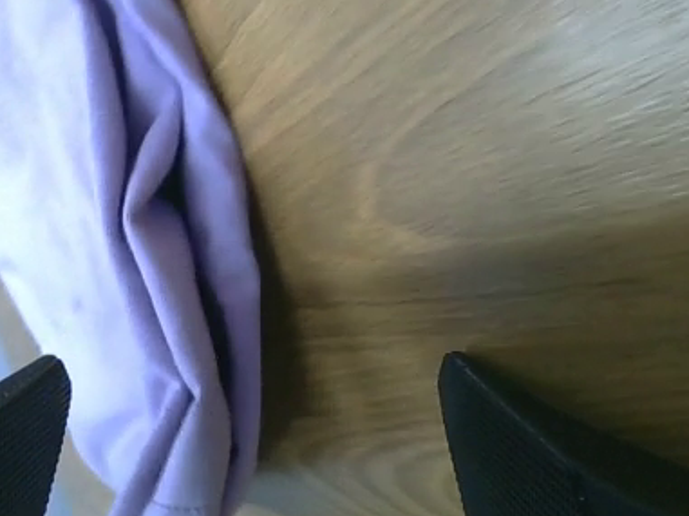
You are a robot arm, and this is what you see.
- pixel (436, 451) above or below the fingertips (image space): below
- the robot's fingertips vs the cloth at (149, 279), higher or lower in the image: lower
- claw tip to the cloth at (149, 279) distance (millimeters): 46
